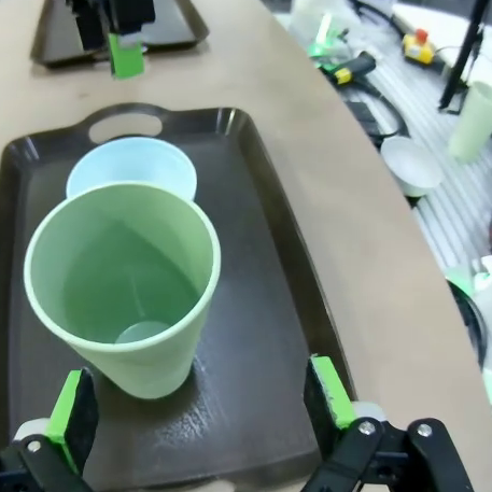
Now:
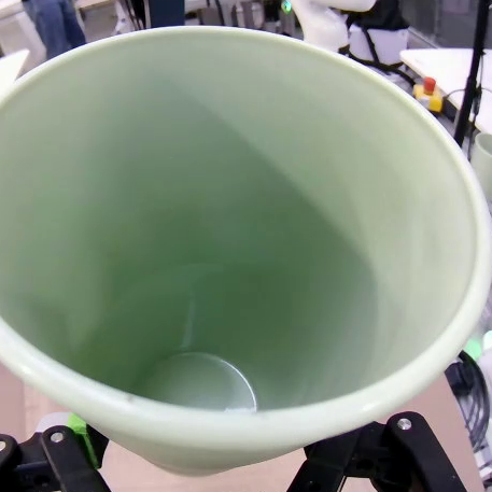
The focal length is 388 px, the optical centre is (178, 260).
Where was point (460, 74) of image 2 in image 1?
[454, 34]
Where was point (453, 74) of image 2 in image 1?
[447, 32]
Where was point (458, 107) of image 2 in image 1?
[448, 62]
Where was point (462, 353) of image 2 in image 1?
[456, 288]
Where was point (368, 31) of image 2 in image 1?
out of view
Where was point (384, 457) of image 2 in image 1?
on the gripper
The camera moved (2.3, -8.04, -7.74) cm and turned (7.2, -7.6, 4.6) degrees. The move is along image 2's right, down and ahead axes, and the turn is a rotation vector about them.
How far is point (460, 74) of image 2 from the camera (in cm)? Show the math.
Match in image 1: (454, 34)
Lens distortion: too large to triangulate
Estimated depth ≈ 88.4 cm
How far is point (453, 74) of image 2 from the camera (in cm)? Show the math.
Match in image 1: (447, 32)
Lens distortion: too large to triangulate
Estimated depth ≈ 88.8 cm
